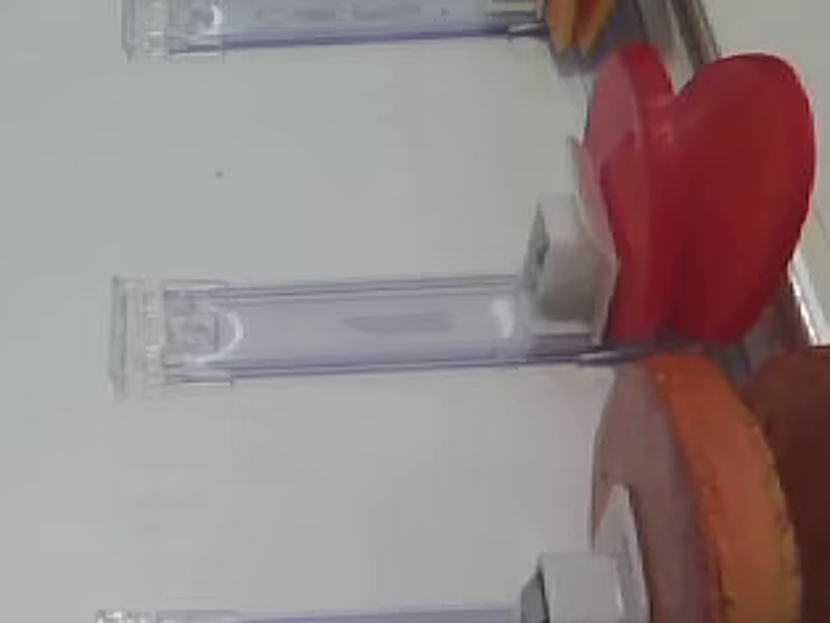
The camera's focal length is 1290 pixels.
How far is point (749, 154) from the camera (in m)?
0.331
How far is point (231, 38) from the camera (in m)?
0.475
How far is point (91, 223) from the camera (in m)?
0.424
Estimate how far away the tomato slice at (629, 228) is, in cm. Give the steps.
Physical span ~ 7.9 cm
Edges: (622, 49), (634, 342)
Span in the image = sqrt((634 - 622)**2 + (342 - 49)**2) = 293 px
Distance = focal length * physical span / span in the image = 1290 * 7.9 / 293 = 34.8 cm
